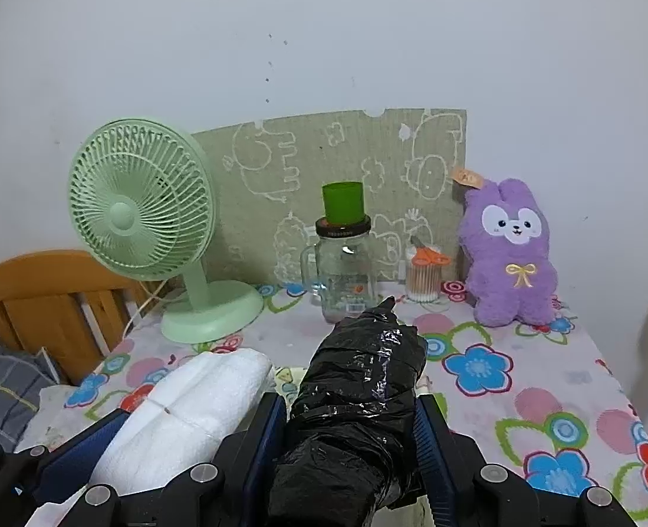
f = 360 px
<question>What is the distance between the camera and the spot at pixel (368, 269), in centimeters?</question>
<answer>Seen from the camera, the spot at pixel (368, 269) lies at a depth of 47.7 cm.</answer>
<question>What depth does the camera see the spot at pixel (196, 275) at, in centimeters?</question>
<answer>The spot at pixel (196, 275) sits 53.3 cm from the camera.</answer>
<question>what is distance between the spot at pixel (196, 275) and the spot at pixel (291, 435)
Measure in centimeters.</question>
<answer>The straight-line distance between the spot at pixel (196, 275) and the spot at pixel (291, 435) is 47.3 cm.</answer>
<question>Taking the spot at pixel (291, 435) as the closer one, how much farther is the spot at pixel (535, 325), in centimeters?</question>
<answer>The spot at pixel (535, 325) is more remote from the camera than the spot at pixel (291, 435) by 33.8 cm.</answer>
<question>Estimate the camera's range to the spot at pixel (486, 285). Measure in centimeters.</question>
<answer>Relative to the camera, the spot at pixel (486, 285) sits at a depth of 44.9 cm.</answer>
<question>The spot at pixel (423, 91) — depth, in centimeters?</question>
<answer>Looking through the camera, the spot at pixel (423, 91) is about 49.4 cm away.</answer>
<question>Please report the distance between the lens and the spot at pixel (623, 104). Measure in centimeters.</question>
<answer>The range from the camera to the spot at pixel (623, 104) is 41.6 cm.</answer>
